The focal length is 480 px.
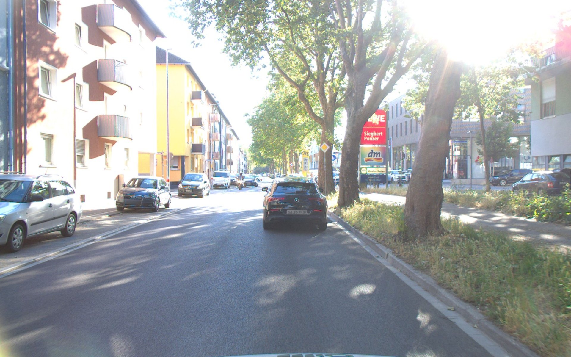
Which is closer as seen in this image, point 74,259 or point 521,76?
point 74,259

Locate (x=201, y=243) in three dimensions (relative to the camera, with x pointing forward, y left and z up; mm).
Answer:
(10751, 1986, -1445)

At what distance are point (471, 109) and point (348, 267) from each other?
3276 cm

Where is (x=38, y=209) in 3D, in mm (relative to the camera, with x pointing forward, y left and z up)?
(10693, 5609, -728)

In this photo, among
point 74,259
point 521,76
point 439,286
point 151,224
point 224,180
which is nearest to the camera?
point 439,286

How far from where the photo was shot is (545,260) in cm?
670

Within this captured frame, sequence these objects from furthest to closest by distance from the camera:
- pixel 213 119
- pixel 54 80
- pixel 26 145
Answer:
pixel 213 119 → pixel 54 80 → pixel 26 145

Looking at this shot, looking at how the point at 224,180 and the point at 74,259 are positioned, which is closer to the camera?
the point at 74,259

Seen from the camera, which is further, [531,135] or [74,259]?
[531,135]

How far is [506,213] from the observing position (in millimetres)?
14129

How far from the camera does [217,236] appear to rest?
39.1ft

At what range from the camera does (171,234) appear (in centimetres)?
1259

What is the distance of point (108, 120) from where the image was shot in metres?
25.1

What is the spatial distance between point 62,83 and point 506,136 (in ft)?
144

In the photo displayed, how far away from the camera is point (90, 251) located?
1010 cm

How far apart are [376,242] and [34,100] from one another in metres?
14.9

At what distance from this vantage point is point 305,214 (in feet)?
40.4

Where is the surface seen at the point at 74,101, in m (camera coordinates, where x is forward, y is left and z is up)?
(22.10, 9.91, 3.25)

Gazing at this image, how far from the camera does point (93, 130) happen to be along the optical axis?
24324 millimetres

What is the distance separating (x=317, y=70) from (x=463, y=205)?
15.2 metres

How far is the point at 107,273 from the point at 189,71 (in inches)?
1891

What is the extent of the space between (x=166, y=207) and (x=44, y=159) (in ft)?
18.5

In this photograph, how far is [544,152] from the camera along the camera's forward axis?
121 feet
